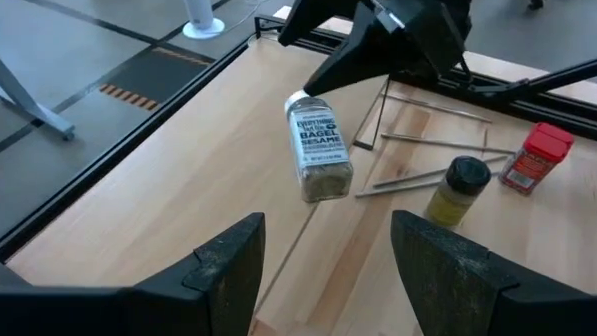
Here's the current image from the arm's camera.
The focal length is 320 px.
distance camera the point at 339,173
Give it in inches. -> 10.5 in
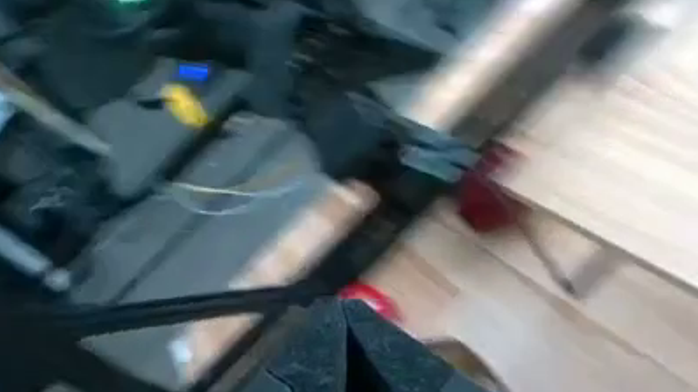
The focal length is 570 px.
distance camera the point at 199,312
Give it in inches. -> 21.7 in
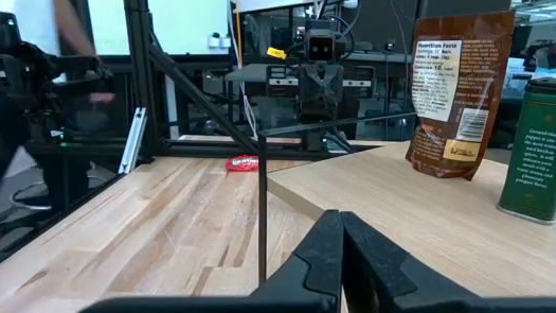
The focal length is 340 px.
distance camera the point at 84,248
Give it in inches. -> 17.4 in
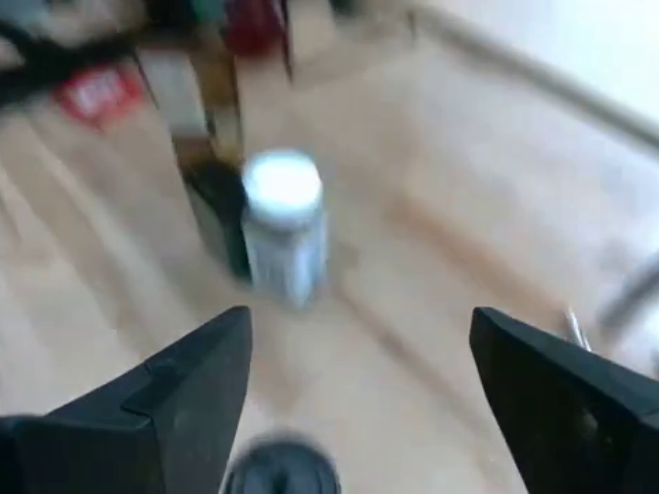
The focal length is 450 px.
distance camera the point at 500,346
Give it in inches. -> 3.6 in
